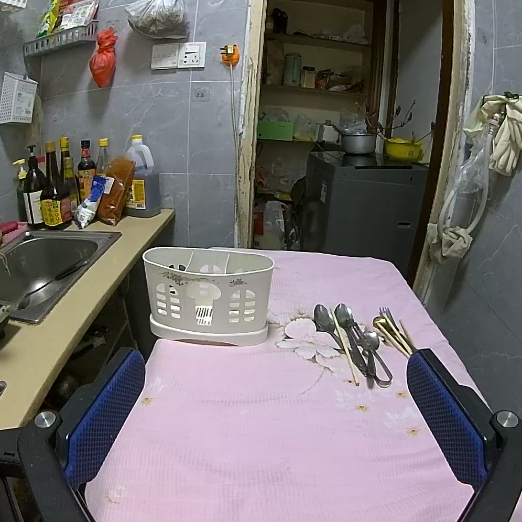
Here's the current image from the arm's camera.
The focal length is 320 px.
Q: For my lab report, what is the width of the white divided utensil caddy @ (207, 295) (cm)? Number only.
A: 17.7
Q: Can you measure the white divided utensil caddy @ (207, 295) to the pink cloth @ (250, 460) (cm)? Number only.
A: 22.7
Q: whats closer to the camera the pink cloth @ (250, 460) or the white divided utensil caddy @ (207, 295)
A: pink cloth
